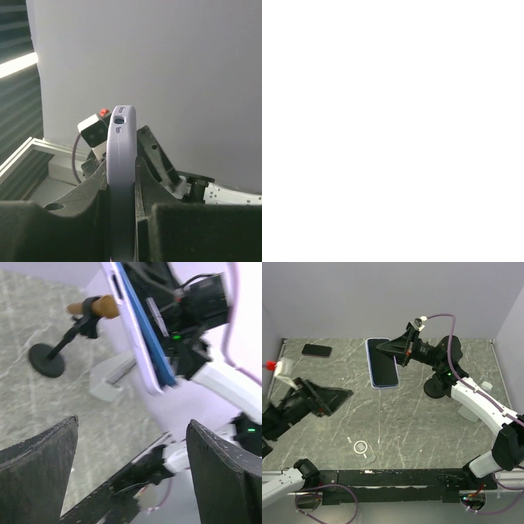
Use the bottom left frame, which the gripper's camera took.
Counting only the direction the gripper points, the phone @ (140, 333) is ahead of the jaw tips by 85 mm.
